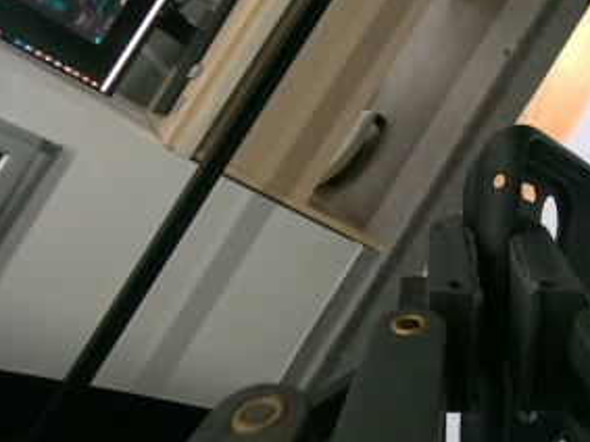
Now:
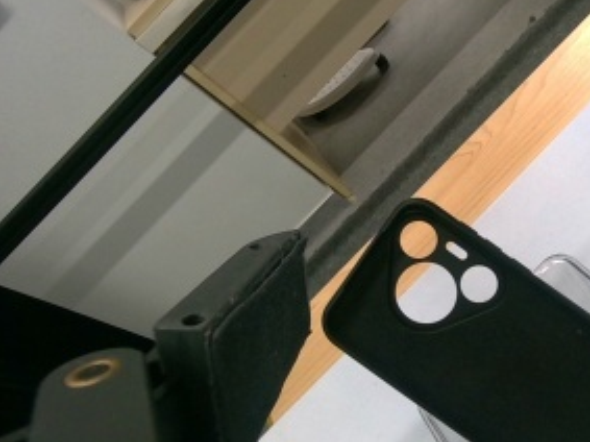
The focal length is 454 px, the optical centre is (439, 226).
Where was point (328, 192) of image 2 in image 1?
[358, 247]
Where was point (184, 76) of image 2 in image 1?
[222, 174]
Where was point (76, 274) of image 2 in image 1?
[151, 369]
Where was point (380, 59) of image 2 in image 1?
[377, 117]
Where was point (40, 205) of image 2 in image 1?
[126, 308]
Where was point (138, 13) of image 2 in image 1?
[171, 128]
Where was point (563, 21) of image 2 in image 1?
[535, 48]
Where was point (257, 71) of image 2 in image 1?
[277, 154]
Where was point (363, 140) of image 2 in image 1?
[379, 193]
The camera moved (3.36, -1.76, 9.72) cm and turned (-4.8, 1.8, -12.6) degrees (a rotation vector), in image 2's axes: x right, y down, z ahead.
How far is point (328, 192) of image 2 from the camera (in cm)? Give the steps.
Match in image 1: (358, 247)
Lens distortion: small
With the camera's turn undone = (358, 247) rotated by (4.8, -1.8, 12.6) degrees = (345, 189)
Shift in x = 345 - 328 = 17 px
Pixels from centre = 345 - 439 = -94 px
Depth = (focal length × move right - pixels from centre × move ahead) / shift = (454 × 3.36 - (-94) × 9.72) / 17 = (1525.44 - (-913.68)) / 17 = 2439.12 / 17 = 143.5 cm
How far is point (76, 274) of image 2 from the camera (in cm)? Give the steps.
Match in image 1: (151, 369)
Lens distortion: small
With the camera's turn undone = (151, 369) rotated by (4.8, -1.8, 12.6) degrees = (115, 264)
Shift in x = 115 - 76 = 39 px
Pixels from centre = 115 - 439 = -324 px
Depth = (focal length × move right - pixels from centre × move ahead) / shift = (454 × 3.36 - (-324) × 9.72) / 39 = (1525.44 - (-3149.28)) / 39 = 4674.72 / 39 = 119.9 cm
